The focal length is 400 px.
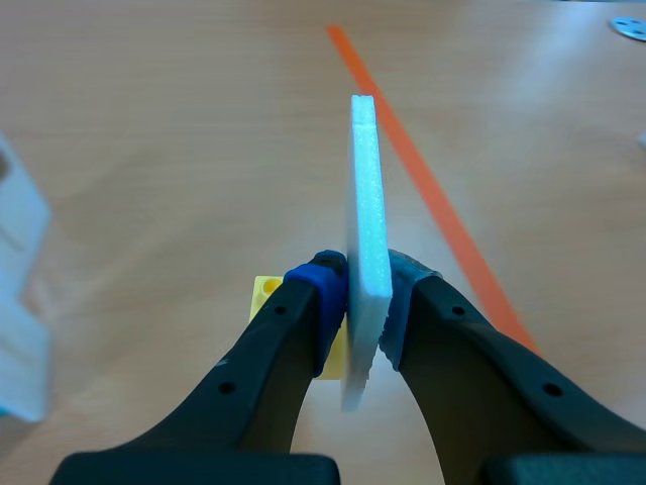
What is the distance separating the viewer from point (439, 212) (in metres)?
0.29

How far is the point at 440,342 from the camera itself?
9.1cm

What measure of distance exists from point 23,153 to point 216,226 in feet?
0.49

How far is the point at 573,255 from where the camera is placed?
0.940 feet

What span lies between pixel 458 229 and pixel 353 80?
7.72 inches

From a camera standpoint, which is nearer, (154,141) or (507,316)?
(507,316)

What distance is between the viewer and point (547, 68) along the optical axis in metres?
0.47

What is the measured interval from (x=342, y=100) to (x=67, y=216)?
242 millimetres

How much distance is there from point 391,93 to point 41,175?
29.8cm

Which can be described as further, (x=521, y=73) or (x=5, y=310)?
(x=521, y=73)

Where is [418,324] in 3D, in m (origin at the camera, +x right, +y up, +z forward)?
(0.023, -0.019, 0.100)

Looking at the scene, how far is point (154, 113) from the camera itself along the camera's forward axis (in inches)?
12.51

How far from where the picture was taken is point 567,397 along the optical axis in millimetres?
64

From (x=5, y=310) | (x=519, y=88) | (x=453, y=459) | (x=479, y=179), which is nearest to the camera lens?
(x=453, y=459)

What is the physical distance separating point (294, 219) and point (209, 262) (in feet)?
0.21

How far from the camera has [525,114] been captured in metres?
0.40

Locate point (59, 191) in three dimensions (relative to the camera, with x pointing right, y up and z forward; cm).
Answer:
(-17.5, 3.9, 25.7)

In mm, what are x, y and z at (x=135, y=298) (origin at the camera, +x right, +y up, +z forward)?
(-106, -27, 220)

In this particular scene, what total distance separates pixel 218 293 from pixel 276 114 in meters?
0.18

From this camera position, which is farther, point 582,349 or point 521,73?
point 521,73

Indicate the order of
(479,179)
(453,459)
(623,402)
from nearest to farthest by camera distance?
(453,459)
(623,402)
(479,179)

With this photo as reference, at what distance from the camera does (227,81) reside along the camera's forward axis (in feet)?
1.18

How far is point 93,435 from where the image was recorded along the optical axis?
0.582 feet
